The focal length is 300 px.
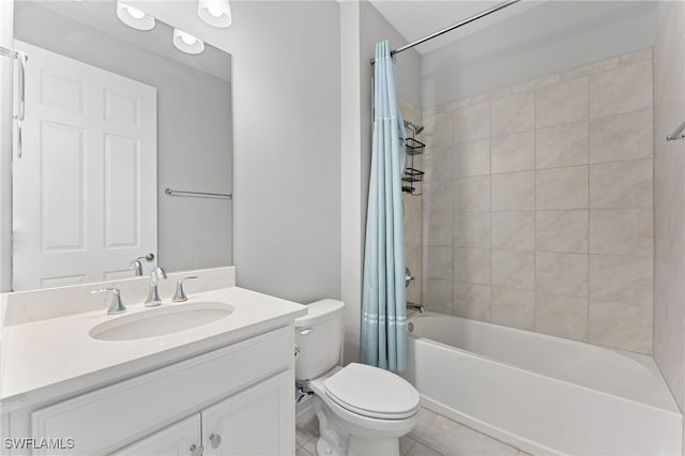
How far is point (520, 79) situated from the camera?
2174mm

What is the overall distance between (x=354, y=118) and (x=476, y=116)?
1060mm

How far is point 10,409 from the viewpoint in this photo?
0.54 meters

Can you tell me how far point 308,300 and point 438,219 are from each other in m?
1.36

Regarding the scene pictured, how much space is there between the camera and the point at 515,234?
2.19m

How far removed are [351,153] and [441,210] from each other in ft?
3.31

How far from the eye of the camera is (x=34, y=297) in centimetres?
93

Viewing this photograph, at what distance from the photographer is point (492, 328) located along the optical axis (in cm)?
223

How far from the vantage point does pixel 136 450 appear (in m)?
0.71

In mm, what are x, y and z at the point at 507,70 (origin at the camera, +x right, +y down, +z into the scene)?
(1221, -1166, 2225)

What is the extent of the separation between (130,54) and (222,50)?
1.27ft

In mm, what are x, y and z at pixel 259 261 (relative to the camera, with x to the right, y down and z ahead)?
(-429, 175, 1560)

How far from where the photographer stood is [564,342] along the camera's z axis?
1948 millimetres

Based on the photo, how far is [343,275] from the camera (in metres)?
2.07

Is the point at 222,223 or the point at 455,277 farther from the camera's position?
the point at 455,277

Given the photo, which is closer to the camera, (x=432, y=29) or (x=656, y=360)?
(x=656, y=360)

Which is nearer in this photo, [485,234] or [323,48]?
[323,48]

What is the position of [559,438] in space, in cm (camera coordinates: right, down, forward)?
(104, 101, 144)

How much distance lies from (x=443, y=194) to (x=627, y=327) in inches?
56.0

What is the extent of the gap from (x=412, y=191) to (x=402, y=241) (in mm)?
718

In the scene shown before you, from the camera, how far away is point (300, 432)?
1.68 m

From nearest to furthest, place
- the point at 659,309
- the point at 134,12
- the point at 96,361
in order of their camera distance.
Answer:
the point at 96,361, the point at 134,12, the point at 659,309

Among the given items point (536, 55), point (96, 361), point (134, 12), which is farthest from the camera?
point (536, 55)
